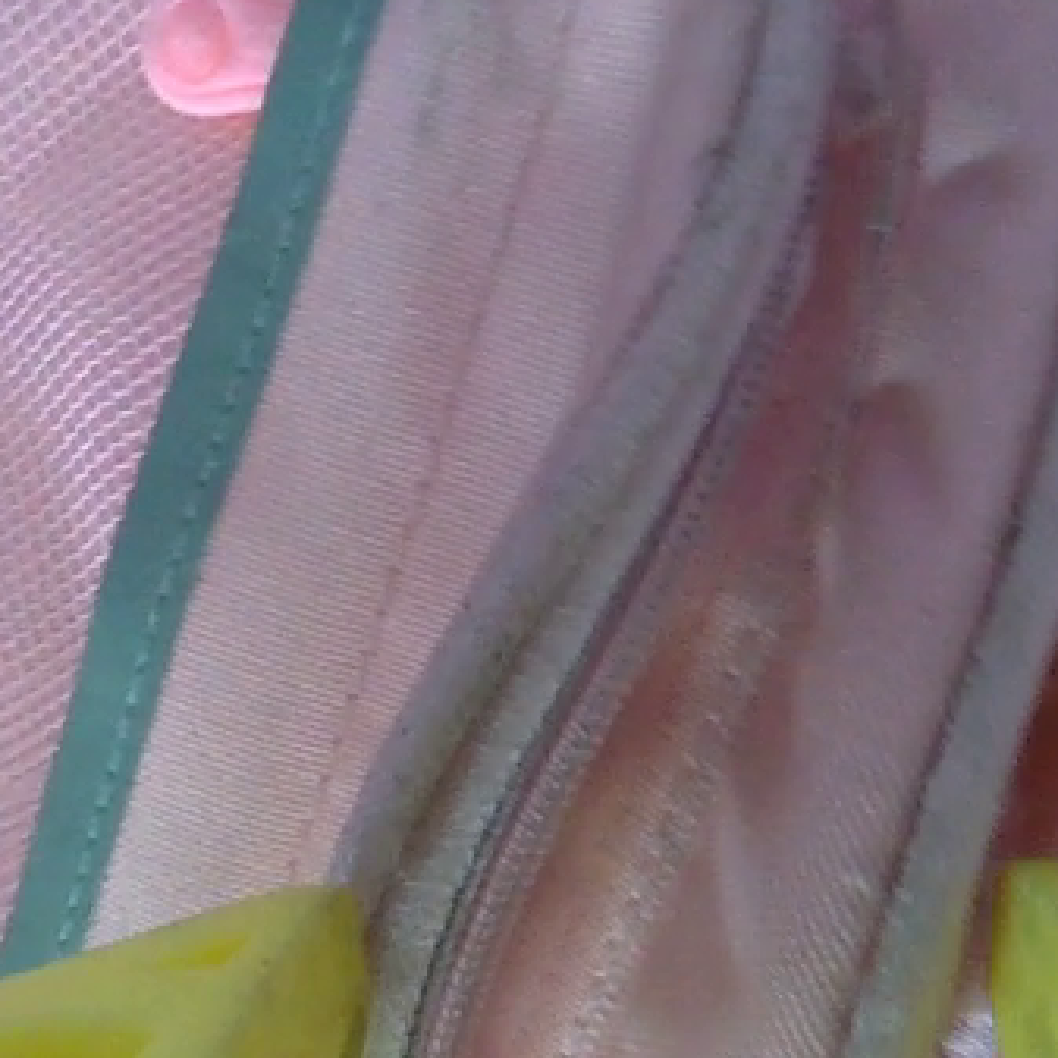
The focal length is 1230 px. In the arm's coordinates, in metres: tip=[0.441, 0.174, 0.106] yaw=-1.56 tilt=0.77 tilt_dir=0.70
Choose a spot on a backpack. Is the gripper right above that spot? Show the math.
Backpack: pixel (736, 638)
Where the gripper would land: (682, 925)
Error right in the image ≈ 0.003 m
Error up in the image ≈ 0.022 m
Image right, in the arm's axes = (cos(yaw), sin(yaw)) = (cos(-1.56), sin(-1.56)) = (0.011, -1.000)
Image up, in the arm's axes = (-sin(yaw), cos(yaw)) = (1.000, 0.011)
Move = error right × image right + error up × image up = 0.003 × (0.011, -1.000) + 0.022 × (1.000, 0.011) = (0.022, -0.003) m
Goal = tip + move = (0.441, 0.174) + (0.022, -0.003) = (0.463, 0.171) m
Distance to move = √(0.022² + (-0.003)²) = 0.022 m
Lined up (within 0.02 m)? 0.022 ≥ 0.02, so no
